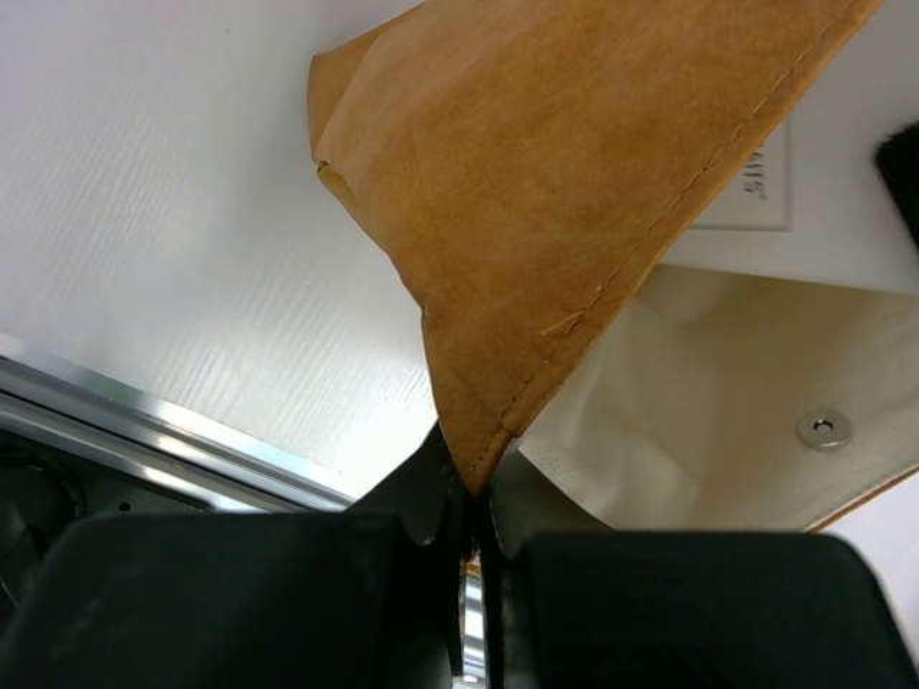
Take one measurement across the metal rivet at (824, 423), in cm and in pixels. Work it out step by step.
Actual span ≈ 1.4 cm
Edges: (824, 409), (824, 448)
Apparent span = 448 - 409 = 39 px
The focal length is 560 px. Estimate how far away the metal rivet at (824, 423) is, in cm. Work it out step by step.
Distance from the camera = focal length × actual span / apparent span = 560 × 1.4 / 39 = 20.1 cm
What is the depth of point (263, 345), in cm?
34.3
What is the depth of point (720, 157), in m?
0.095
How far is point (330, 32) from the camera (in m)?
0.314
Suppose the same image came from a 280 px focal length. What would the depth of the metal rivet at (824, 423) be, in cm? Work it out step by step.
Distance from the camera = focal length × actual span / apparent span = 280 × 1.4 / 39 = 10.1 cm
